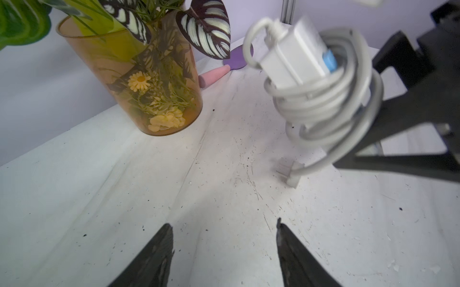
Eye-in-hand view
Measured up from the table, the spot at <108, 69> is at 12.7 cm.
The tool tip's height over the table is 11.6 cm.
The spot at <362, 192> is 0.0 cm above the table.
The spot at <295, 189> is 0.0 cm above the table.
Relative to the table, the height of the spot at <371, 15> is 3.7 cm.
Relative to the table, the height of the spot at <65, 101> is 4.3 cm.
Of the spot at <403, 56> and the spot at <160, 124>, the spot at <403, 56> is higher.
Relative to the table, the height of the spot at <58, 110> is 3.5 cm.
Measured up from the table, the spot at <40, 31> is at 18.9 cm.
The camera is 22.1 cm above the table.
